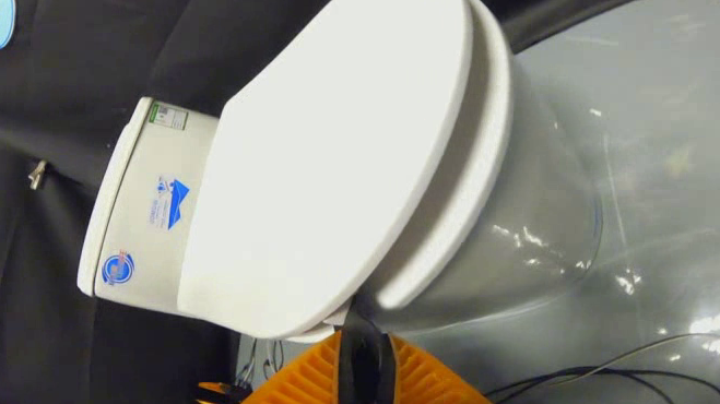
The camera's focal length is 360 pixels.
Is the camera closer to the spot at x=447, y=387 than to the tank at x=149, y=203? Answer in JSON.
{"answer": true}

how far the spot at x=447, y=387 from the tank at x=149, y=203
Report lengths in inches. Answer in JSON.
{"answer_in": 20.1}

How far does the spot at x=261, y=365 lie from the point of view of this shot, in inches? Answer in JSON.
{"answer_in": 46.0}

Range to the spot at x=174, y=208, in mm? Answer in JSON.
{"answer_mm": 493}

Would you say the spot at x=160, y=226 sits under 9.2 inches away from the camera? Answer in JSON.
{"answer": false}

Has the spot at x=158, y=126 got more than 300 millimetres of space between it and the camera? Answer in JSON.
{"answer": true}

